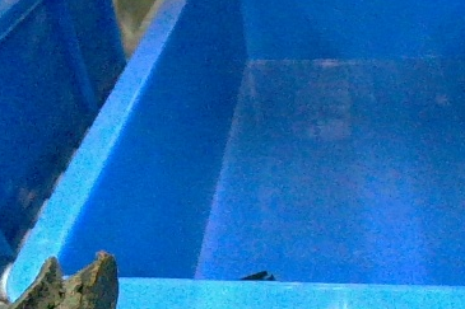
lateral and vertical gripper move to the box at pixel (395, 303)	Right: 0.025 m; down: 0.053 m.
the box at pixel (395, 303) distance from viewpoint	0.165 m.
